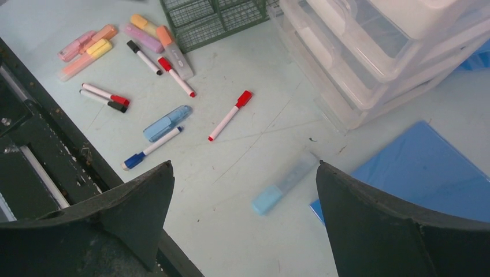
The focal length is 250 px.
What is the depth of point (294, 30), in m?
0.422
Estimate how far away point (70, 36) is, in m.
0.520
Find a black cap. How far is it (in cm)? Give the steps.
Position in the image: (114, 105)
Endpoints: (108, 101), (126, 110)
Size in pixels = sqrt((126 - 108)^2 + (110 - 101)^2) = 20 px
Real size: about 3.5 cm
Depth = focal length * real size / size in pixels = 250 * 3.5 / 20 = 43.8 cm
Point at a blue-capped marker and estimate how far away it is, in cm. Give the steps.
Position in the image: (137, 158)
Endpoints: (122, 168), (182, 128)
Size in pixels = sqrt((182 - 122)^2 + (168 - 128)^2) = 72 px
Real size: about 11.3 cm
Depth = focal length * real size / size in pixels = 250 * 11.3 / 72 = 39.2 cm
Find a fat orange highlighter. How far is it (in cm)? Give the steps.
Position in the image: (103, 45)
Endpoints: (59, 78), (109, 41)
Size in pixels = sqrt((109 - 59)^2 + (78 - 41)^2) = 62 px
Real size: about 11.7 cm
Depth = focal length * real size / size in pixels = 250 * 11.7 / 62 = 47.2 cm
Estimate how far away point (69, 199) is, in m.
0.392
